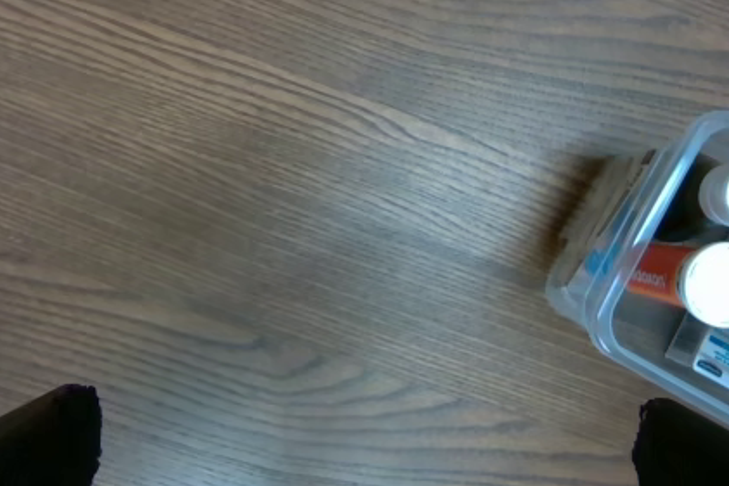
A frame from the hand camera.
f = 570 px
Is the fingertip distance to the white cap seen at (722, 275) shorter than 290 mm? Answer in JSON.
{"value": true}
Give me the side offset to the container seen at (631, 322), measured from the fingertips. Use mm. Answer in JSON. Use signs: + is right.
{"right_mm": 173}
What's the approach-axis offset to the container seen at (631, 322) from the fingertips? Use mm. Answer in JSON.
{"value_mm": 228}
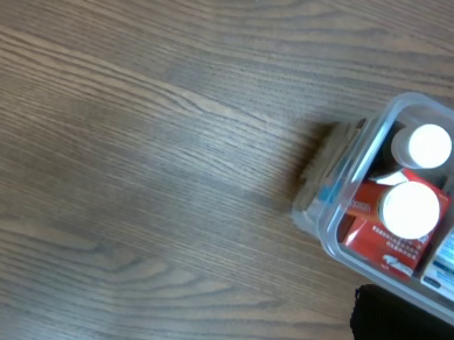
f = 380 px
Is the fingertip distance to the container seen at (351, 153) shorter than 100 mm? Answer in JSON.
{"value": false}
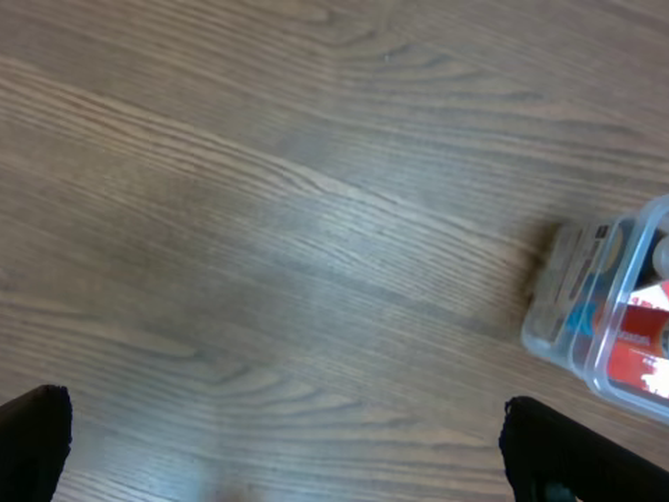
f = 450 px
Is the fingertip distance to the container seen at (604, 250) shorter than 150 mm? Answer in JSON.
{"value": false}
